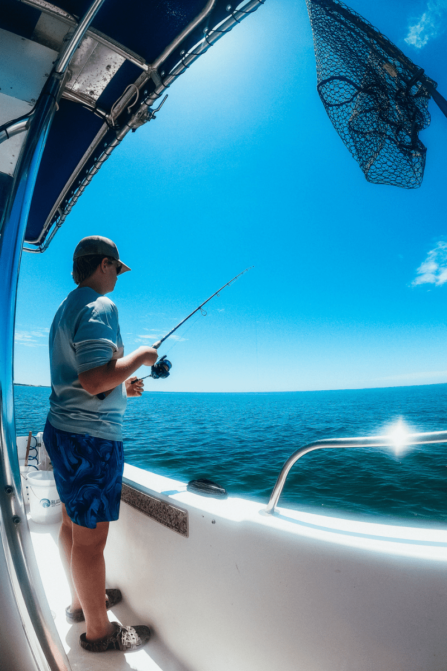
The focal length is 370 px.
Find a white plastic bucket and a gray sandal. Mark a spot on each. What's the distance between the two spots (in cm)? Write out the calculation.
White plastic bucket: pixel (43, 497), depth ≈ 241.9 cm
Gray sandal: pixel (118, 639), depth ≈ 139.0 cm
Gap across the image ≈ 79.2 cm
Depth gap = 241.9 − 139.0 = 102.9 cm
Straight-line distance = √(gap across the image² + depth gap²) = √(79.2² + 102.9²) = 129.9 cm
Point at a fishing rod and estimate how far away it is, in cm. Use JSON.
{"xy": [163, 361], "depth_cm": 203.6}
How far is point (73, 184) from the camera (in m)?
1.784
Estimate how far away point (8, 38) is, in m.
1.142
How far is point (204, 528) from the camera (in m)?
1.343
